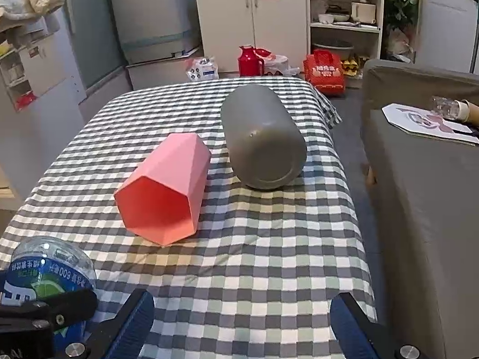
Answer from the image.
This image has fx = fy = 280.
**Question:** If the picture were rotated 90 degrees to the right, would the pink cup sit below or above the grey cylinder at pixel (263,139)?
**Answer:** above

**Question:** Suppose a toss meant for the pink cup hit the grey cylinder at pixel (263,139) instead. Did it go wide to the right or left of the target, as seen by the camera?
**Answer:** right

